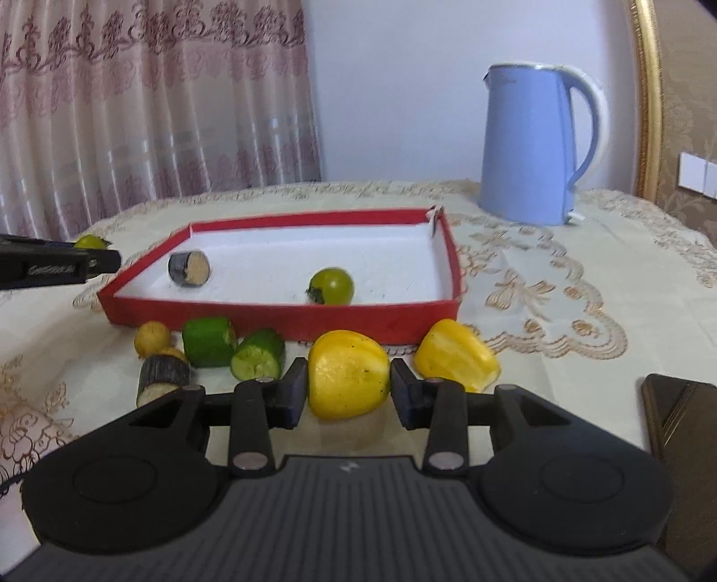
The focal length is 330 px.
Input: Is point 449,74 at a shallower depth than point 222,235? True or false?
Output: false
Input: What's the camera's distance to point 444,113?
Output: approx. 1012 mm
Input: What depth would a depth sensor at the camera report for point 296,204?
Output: approx. 553 mm
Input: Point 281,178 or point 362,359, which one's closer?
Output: point 362,359
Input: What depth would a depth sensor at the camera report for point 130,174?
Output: approx. 861 mm
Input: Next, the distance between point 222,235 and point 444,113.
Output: approx. 944 mm
